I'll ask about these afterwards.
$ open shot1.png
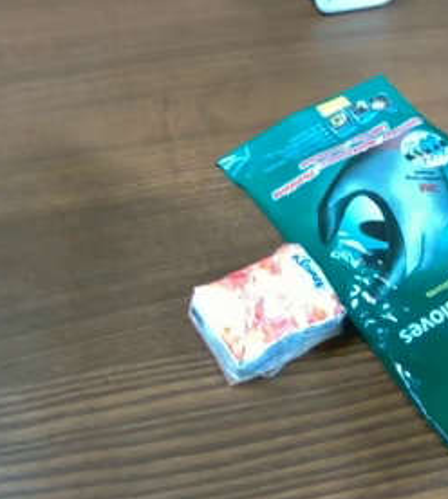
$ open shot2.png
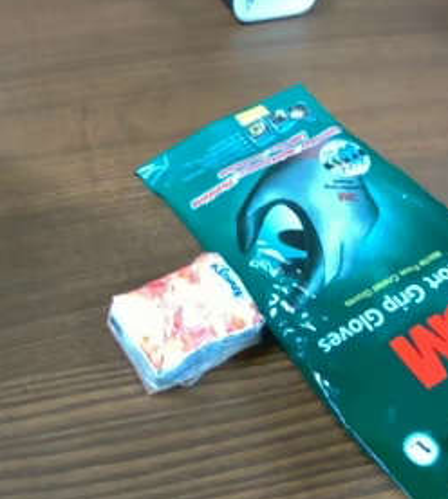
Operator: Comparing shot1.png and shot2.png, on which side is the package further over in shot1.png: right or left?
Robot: right
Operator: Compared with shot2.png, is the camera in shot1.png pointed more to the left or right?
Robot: left
